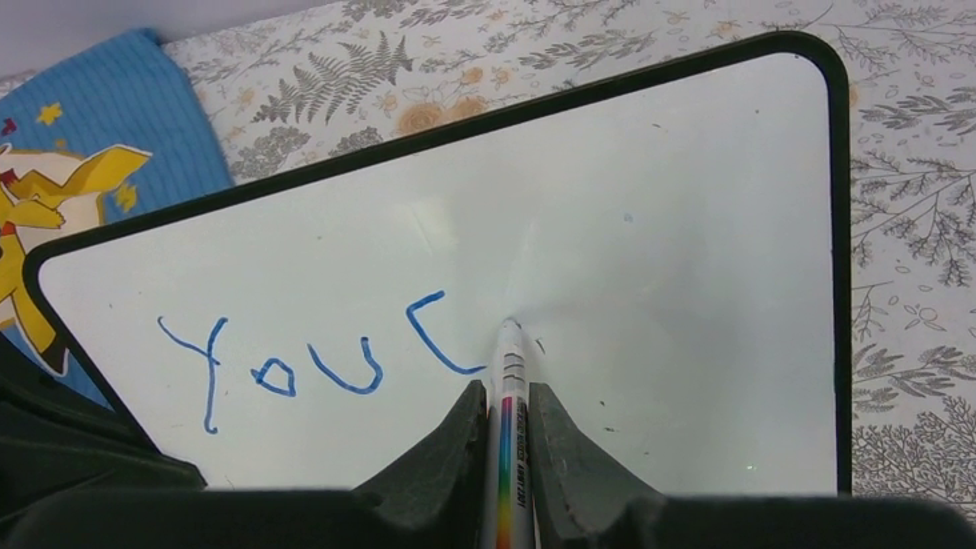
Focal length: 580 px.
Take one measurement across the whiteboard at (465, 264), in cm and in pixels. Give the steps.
True span ≈ 29.9 cm
Endpoints: (31, 264), (847, 264)
Span in the image = 847 - 31 = 816 px
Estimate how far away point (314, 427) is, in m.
0.24
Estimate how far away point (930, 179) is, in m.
0.34
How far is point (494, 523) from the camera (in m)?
0.09
